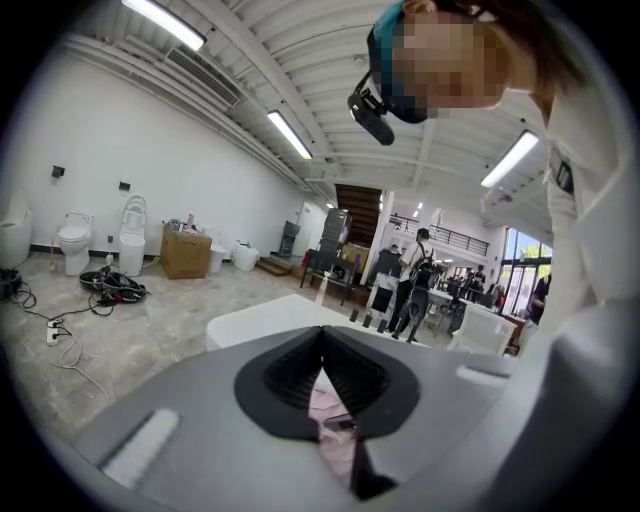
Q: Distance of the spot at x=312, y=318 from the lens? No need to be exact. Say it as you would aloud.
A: ninety-nine centimetres
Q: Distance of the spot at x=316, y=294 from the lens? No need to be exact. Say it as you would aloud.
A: three hundred one centimetres
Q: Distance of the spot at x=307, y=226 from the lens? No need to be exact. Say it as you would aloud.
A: five hundred forty-four centimetres
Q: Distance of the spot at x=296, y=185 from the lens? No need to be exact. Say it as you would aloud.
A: four hundred thirty-five centimetres
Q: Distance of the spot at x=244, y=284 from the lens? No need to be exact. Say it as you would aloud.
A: two hundred thirty centimetres
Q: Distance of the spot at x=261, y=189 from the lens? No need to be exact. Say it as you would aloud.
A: three hundred twenty-nine centimetres
